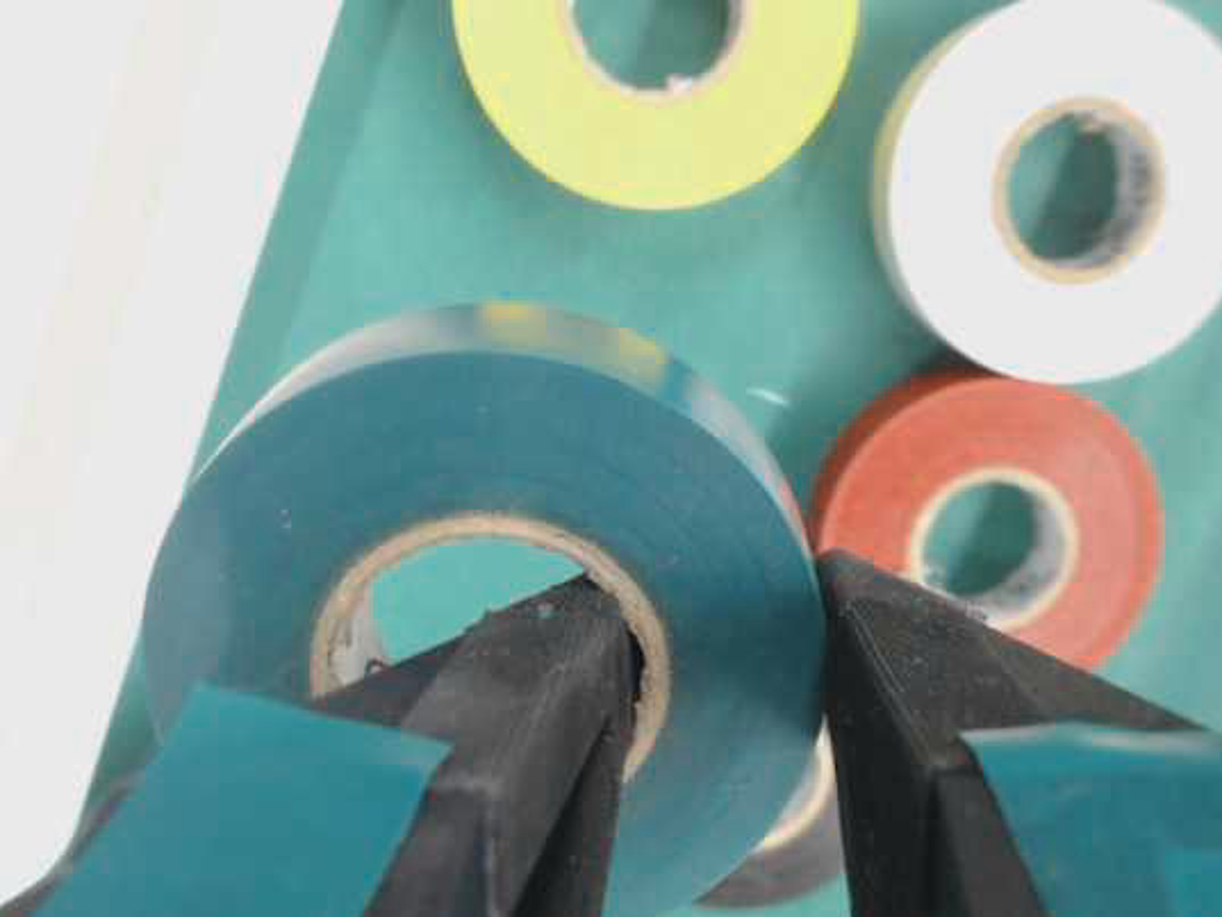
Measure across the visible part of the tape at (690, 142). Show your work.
Actual size ≈ 6.6 cm
Opposite edges: (483, 104), (829, 104)
Size in the image = 829 − 483 = 346 px
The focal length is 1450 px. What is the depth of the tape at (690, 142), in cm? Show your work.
Depth = focal length × actual size ÷ size in the image = 1450 × 6.6 ÷ 346 = 27.7 cm
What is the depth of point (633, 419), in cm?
13.4
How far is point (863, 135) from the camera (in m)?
0.300
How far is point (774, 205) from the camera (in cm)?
30.2
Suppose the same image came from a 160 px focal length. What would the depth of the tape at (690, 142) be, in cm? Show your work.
Depth = focal length × actual size ÷ size in the image = 160 × 6.6 ÷ 346 = 3.1 cm
